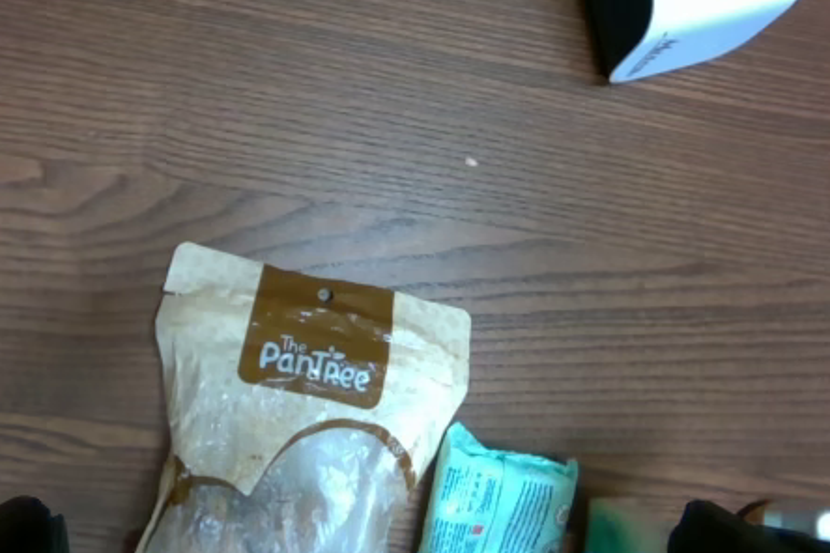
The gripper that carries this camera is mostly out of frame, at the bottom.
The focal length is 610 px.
the pouch at pixel (x=309, y=451) depth (from camera):
28.3 cm
the pouch at pixel (x=309, y=451) left or right of hand:
Left
